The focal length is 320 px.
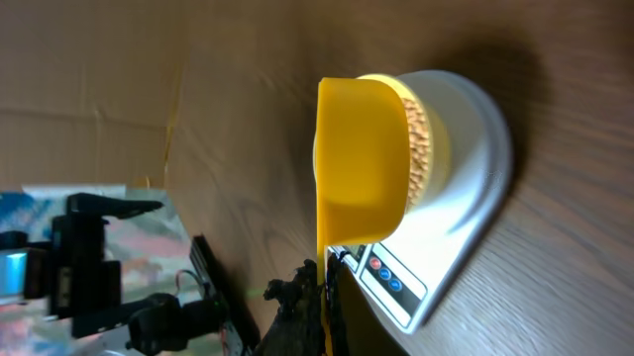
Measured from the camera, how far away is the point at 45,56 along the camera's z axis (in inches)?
28.01

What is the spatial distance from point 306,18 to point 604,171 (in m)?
0.371

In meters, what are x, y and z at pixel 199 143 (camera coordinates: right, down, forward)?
(-0.267, -0.076, 0.749)

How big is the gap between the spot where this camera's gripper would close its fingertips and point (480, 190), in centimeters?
17.5

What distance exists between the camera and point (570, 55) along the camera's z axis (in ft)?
0.695

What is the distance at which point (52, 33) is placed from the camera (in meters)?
0.700

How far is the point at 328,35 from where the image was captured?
0.400 metres

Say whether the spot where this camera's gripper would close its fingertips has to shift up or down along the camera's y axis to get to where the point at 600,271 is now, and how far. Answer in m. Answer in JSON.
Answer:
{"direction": "down", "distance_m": 0.025}

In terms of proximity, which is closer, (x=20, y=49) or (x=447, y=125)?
(x=447, y=125)

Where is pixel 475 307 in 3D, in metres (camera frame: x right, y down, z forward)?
(0.131, 0.106, 0.258)

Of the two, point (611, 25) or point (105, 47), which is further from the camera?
point (105, 47)

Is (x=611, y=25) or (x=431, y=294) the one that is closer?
(x=611, y=25)

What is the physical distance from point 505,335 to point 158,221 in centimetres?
105.8

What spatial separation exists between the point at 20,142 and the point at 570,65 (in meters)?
1.038

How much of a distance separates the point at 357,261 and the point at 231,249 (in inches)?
13.56

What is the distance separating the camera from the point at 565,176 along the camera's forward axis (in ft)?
0.699

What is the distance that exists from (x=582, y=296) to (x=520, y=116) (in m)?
0.127

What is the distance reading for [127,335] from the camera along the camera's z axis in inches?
19.21

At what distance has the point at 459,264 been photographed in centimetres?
25.9

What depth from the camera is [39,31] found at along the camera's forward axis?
687 mm

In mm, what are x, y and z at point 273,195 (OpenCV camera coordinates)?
(-62, 29, 495)

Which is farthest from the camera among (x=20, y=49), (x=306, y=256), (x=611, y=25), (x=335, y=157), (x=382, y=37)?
(x=20, y=49)

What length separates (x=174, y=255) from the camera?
3.794 feet

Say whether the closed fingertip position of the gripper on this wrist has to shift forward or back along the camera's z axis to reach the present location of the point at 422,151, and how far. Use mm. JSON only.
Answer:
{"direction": "forward", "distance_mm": 110}

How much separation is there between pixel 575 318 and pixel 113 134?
99.1 centimetres

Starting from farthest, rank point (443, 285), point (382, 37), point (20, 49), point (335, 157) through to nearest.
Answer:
point (20, 49) > point (382, 37) > point (443, 285) > point (335, 157)

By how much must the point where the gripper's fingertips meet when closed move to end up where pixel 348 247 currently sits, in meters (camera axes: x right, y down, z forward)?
(0.037, 0.042, 0.253)
